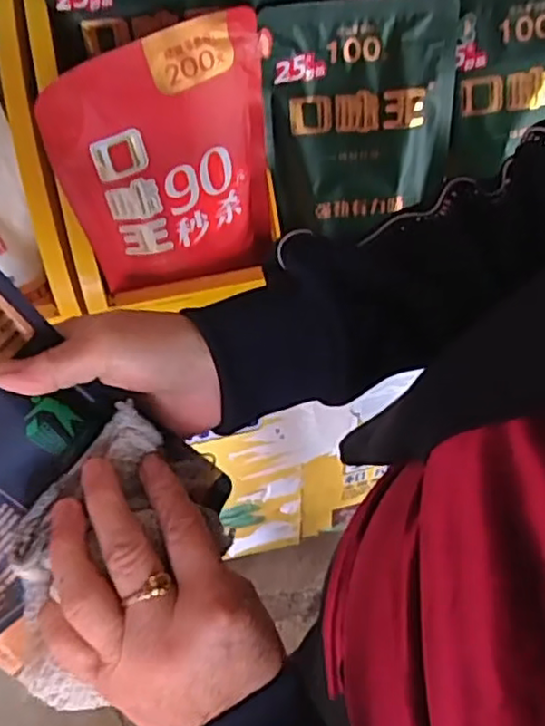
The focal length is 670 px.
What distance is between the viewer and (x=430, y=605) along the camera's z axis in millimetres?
254

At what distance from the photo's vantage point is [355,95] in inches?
21.09

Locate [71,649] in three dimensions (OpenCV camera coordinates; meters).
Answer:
(-0.085, 0.118, 0.285)

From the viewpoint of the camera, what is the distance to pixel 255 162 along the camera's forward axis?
0.55 m

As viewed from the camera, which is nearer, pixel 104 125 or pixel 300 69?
pixel 104 125

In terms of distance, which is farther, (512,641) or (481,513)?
(481,513)

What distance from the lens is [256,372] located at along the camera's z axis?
34.2cm

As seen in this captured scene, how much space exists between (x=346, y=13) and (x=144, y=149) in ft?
0.62

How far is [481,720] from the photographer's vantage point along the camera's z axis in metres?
0.21

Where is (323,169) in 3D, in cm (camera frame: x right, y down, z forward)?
(4.2, -16.6, 55.8)

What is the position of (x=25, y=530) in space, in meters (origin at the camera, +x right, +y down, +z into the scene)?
(-0.109, 0.072, 0.297)

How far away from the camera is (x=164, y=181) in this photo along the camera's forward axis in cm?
49.6

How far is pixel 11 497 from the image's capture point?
316 millimetres

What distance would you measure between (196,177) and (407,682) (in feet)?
1.22

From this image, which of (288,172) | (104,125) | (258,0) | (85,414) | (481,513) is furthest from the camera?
(288,172)

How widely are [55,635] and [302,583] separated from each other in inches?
38.97

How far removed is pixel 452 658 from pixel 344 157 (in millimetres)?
424

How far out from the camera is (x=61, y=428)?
321 mm

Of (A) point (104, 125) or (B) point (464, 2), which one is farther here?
(B) point (464, 2)

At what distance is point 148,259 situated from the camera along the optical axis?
1.794 ft

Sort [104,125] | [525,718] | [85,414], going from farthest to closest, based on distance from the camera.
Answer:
[104,125] > [85,414] > [525,718]

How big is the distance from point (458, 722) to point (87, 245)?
1.347 ft
